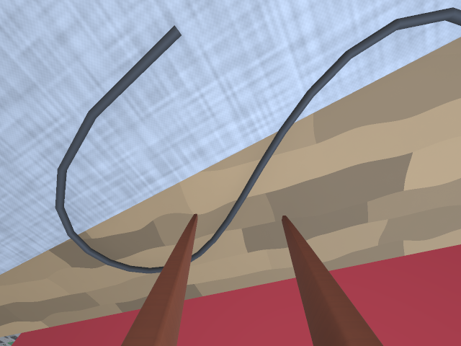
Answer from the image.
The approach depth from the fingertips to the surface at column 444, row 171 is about 0.01 m.
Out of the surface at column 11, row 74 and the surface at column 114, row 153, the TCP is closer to the surface at column 114, row 153.
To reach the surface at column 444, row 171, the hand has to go right.
